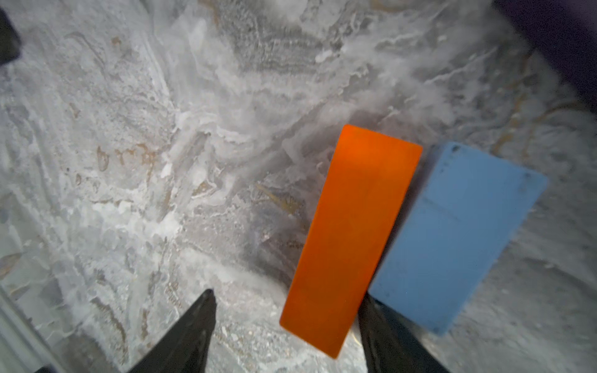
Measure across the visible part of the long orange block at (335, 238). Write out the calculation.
Physical size ≈ 2.8 cm
Edge pixels: (309, 229), (381, 254)
Apparent size = √((381 - 309)² + (254 - 229)²) = 76 px
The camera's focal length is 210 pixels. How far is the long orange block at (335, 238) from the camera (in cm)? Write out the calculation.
Distance = focal length · physical size / apparent size = 210 · 2.8 / 76 = 7.7 cm
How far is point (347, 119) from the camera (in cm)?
8.8
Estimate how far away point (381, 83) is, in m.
0.083
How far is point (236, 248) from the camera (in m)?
0.112
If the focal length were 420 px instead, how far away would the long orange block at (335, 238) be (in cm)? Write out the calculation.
Distance = focal length · physical size / apparent size = 420 · 2.8 / 76 = 15.5 cm
